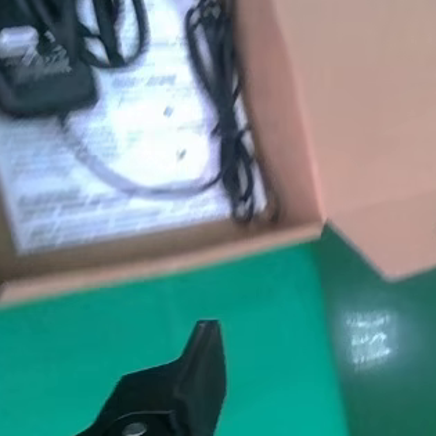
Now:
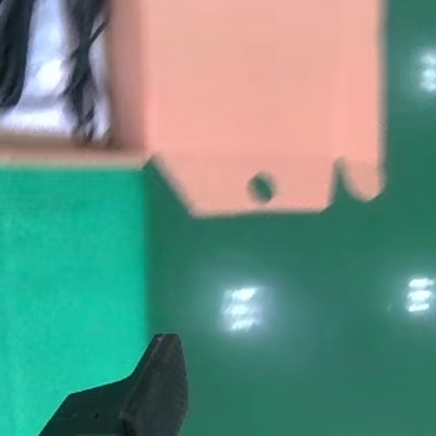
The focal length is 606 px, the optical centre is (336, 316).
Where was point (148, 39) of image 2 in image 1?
[301, 89]
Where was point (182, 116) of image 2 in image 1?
[351, 170]
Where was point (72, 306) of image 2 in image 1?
[264, 415]
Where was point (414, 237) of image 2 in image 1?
out of view
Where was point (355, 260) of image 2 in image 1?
out of view
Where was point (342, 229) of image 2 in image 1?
out of view
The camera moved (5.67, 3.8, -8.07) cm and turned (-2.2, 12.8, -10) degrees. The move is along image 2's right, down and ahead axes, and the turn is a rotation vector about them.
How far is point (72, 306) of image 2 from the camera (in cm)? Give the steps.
Same point in image 1: (264, 415)
Lens distortion: small
Corrected for the turn = (264, 415) rotated by (2.2, -12.8, 10) degrees = (107, 369)
Disparity in y = 369 - 306 = 63 px
Pixels from centre = 369 - 316 = 53 px
Depth = (focal length * move down - pixels from centre * move ahead) / disparity = (606 * 3.8 - 53 * (-8.07)) / 63 = (2302.8 - (-427.71)) / 63 = 2730.51 / 63 = 43.3 cm
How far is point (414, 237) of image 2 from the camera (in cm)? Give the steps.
Same point in image 1: out of view, so can't triangulate
Depth by eye ≈ 64.5 cm
